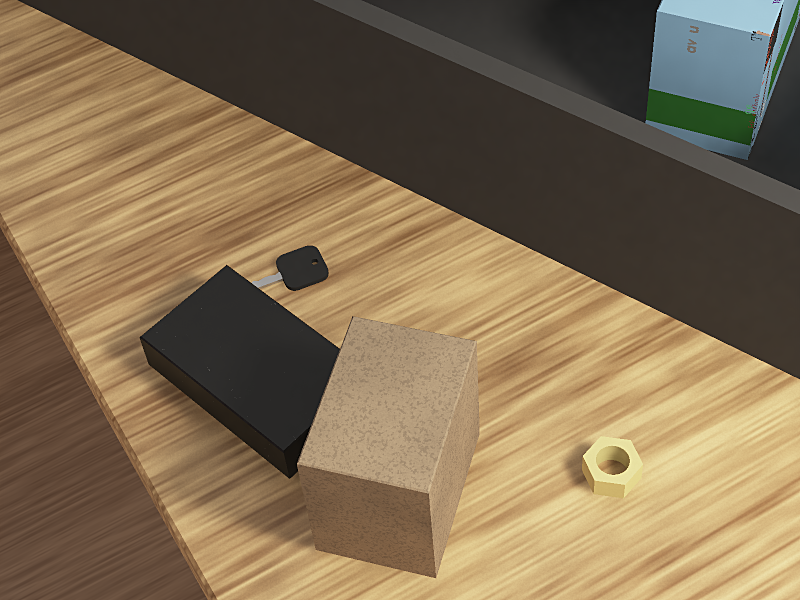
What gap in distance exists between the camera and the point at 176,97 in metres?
0.935

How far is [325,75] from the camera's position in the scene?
0.846 metres

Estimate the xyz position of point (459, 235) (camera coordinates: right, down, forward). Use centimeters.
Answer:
(3.3, -3.6, 85.6)

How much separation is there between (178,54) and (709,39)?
32.0 centimetres

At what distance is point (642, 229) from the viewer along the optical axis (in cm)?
77.5

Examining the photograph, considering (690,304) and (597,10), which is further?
(597,10)

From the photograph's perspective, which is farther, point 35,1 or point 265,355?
point 35,1

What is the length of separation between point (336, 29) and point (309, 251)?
125 mm

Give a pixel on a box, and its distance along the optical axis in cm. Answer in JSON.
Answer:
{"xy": [391, 446], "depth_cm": 67.9}

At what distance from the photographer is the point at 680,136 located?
0.879 meters

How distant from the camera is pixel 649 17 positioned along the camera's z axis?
37.33 inches

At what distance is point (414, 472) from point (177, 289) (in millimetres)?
233

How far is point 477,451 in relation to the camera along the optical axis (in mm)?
771

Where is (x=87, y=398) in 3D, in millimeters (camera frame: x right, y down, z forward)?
(-369, 116, 1798)

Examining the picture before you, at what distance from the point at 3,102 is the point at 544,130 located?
1.197 ft

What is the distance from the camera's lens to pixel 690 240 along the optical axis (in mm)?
758

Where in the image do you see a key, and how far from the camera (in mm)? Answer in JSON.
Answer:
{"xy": [298, 269], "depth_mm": 845}

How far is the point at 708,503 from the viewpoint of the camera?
746mm
